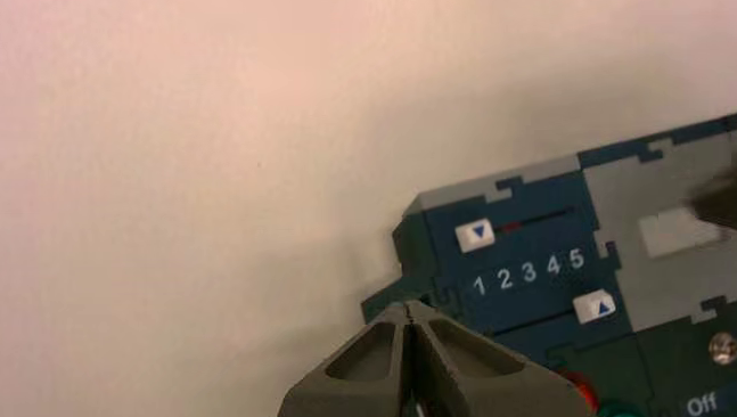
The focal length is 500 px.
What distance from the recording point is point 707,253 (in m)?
0.289

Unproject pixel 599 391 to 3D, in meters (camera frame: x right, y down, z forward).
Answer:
(0.130, 0.103, 0.270)

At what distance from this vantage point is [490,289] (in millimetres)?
276

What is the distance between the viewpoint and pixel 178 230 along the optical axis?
35.8cm

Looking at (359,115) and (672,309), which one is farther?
(359,115)

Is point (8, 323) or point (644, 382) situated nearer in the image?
point (644, 382)

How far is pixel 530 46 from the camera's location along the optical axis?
402 mm

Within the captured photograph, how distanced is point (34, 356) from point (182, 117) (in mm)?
197

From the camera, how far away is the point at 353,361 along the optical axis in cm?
9.6

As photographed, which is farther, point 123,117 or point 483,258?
point 123,117

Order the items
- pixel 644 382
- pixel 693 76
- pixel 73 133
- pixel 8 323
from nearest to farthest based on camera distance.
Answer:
pixel 644 382 → pixel 8 323 → pixel 73 133 → pixel 693 76

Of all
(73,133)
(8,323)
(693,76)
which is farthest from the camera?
(693,76)

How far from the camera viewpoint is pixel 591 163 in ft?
0.967

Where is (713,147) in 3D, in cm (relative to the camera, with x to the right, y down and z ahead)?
(21.3, -3.8, 30.2)

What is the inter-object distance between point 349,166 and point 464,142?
3.58 inches

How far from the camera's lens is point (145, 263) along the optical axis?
0.352m

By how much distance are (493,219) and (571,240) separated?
4.8 cm

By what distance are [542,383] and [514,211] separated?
0.211m

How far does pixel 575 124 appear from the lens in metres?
0.392

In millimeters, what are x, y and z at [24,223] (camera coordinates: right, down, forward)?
(-245, 11, 352)

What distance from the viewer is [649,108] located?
399mm

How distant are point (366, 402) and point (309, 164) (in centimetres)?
30.3

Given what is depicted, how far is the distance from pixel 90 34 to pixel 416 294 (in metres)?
0.317
